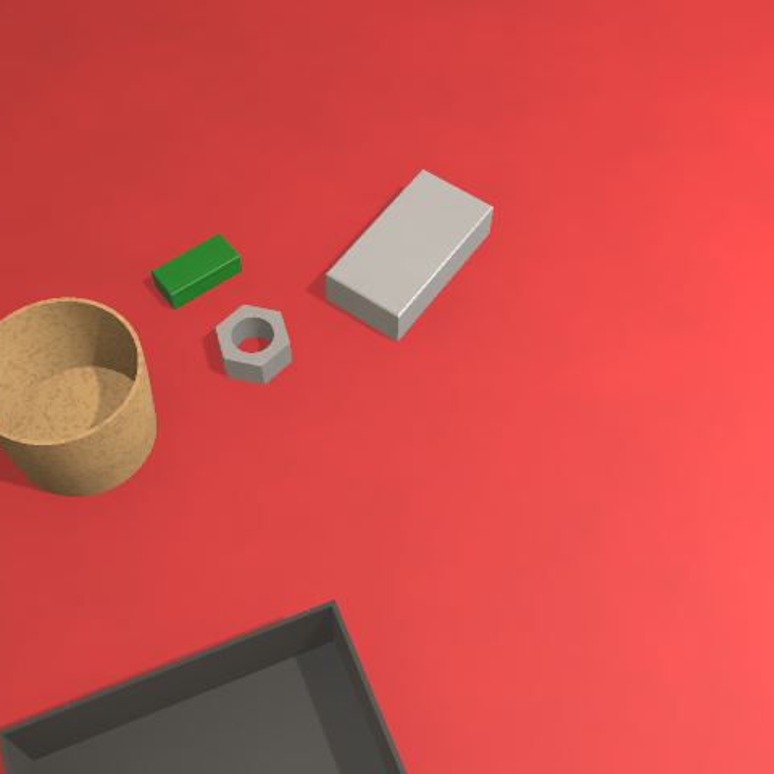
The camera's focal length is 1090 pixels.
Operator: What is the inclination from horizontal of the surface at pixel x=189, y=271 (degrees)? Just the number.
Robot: 1
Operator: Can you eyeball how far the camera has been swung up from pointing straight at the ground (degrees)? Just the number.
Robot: 31
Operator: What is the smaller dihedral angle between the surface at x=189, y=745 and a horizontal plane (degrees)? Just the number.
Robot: 0
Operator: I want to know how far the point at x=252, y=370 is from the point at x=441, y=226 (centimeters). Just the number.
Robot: 12.1
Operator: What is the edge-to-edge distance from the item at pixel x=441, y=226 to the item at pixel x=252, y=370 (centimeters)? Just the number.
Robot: 2.9
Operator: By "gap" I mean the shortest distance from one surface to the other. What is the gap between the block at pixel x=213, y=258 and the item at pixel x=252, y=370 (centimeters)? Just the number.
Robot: 2.8
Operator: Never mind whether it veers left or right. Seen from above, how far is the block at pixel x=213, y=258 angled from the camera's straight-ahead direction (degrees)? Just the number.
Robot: 50
